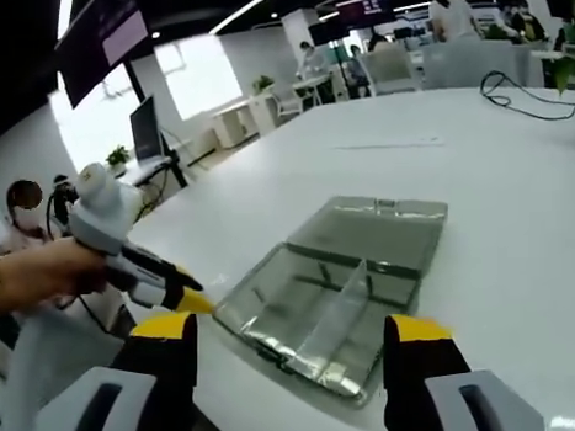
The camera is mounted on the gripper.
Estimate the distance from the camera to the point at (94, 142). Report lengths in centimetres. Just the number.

345.6

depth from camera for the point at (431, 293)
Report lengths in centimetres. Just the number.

21.2

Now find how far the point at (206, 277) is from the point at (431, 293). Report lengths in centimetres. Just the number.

30.1

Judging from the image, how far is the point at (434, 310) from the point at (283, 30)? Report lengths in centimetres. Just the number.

707.3

